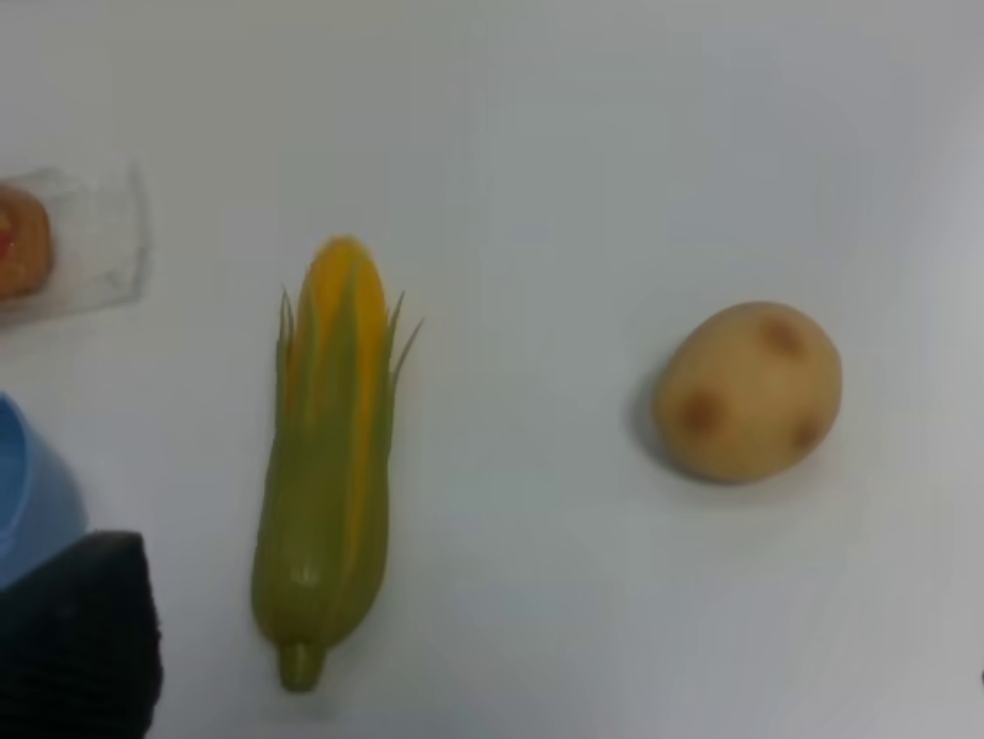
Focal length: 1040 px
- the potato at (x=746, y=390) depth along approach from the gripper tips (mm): 253
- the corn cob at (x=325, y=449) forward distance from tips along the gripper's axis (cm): 25.9
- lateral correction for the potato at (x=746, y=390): right
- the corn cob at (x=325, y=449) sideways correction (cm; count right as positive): -9.1
